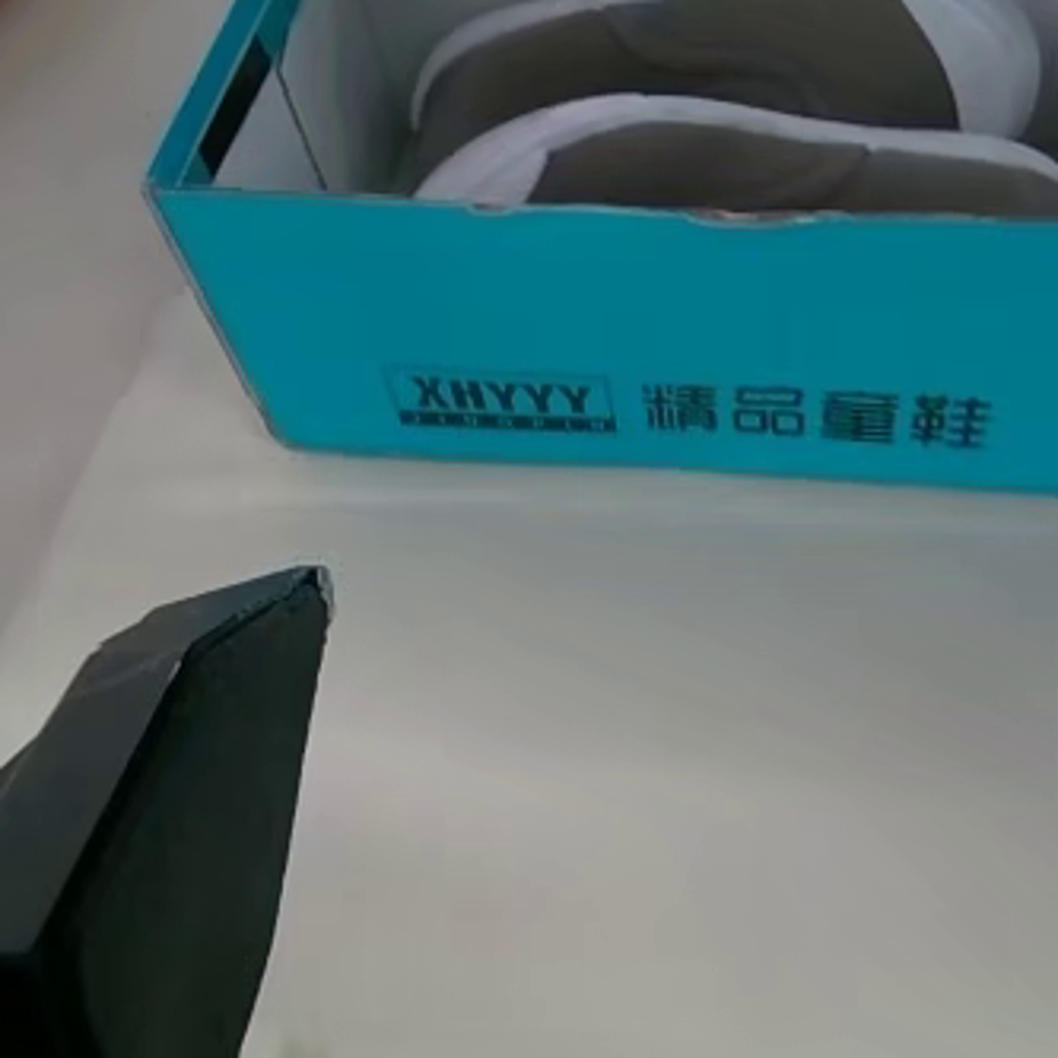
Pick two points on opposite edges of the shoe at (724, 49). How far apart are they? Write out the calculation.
Actual size ≈ 14.7 cm
Edge pixels: (423, 70), (1032, 28)
Apparent size = √((1032 - 423)² + (70 - 28)²) = 610 px
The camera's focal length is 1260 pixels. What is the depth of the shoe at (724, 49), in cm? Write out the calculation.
Distance from the camera = focal length · actual size / apparent size = 1260 · 14.7 / 610 = 30.4 cm
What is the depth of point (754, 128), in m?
0.26
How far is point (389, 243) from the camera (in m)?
0.23
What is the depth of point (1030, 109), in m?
0.30
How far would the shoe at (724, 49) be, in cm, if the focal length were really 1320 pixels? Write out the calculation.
Distance from the camera = focal length · actual size / apparent size = 1320 · 14.7 / 610 = 31.8 cm
